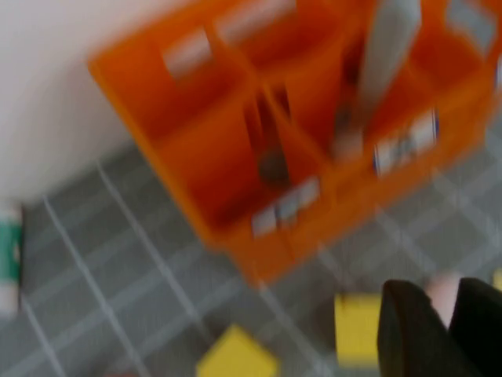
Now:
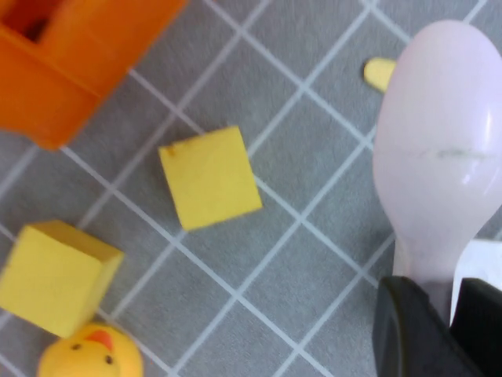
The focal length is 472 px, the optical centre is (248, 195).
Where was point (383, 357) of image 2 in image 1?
on the gripper
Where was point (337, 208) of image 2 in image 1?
hidden
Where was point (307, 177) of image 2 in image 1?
hidden
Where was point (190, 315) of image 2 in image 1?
out of view
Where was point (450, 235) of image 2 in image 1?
out of view
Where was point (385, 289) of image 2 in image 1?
on the gripper
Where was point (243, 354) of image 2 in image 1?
out of view
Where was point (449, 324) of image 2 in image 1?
on the gripper
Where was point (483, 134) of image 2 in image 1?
out of view
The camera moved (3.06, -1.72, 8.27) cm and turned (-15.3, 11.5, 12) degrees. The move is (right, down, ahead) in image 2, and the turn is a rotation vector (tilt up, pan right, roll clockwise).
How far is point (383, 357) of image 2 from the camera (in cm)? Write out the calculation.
Same point in image 1: it moves with the camera, so can't triangulate
Depth by eye ≈ 10.2 cm
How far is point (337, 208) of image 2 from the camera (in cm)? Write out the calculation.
Same point in image 1: hidden, so can't triangulate
Depth by eye ≈ 25.2 cm
